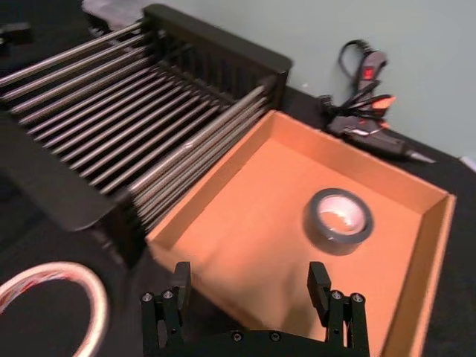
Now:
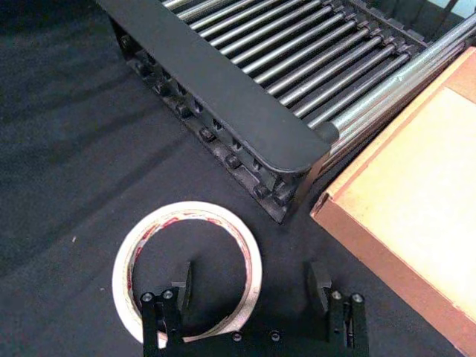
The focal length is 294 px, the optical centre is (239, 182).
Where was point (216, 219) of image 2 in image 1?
[69, 275]
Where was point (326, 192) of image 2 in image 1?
[147, 237]
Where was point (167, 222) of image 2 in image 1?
[26, 287]
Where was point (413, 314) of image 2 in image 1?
[234, 321]
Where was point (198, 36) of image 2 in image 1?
[26, 134]
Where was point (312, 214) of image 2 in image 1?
[154, 256]
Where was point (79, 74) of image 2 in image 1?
out of view
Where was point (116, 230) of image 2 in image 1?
out of view
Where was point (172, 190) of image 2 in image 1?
[33, 257]
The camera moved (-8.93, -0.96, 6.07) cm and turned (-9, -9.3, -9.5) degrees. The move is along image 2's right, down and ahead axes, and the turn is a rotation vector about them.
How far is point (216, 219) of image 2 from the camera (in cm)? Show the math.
Match in image 1: (69, 275)
Lens distortion: small
With the camera's turn undone = (69, 275) rotated by (9, 9.3, 9.5) degrees = (123, 199)
Disparity in x = 123 − 216 = -93 px
Pixels from centre = 123 − 239 = -116 px
Depth = (focal length × move right − pixels from centre × move ahead) ÷ disparity = (294 × (-8.93) − (-116) × 6.07) ÷ (-93) = (-2625.42 − (-704.12)) ÷ (-93) = -1921.3 ÷ (-93) = 20.7 cm
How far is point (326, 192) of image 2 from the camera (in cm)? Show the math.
Match in image 1: (147, 237)
Lens distortion: small
With the camera's turn undone = (147, 237) rotated by (9, 9.3, 9.5) degrees = (194, 178)
Disparity in x = 194 − 326 = -132 px
Pixels from centre = 194 − 239 = -45 px
Depth = (focal length × move right − pixels from centre × move ahead) ÷ disparity = (294 × (-8.93) − (-45) × 6.07) ÷ (-132) = (-2625.42 − (-273.15)) ÷ (-132) = -2352.27 ÷ (-132) = 17.8 cm
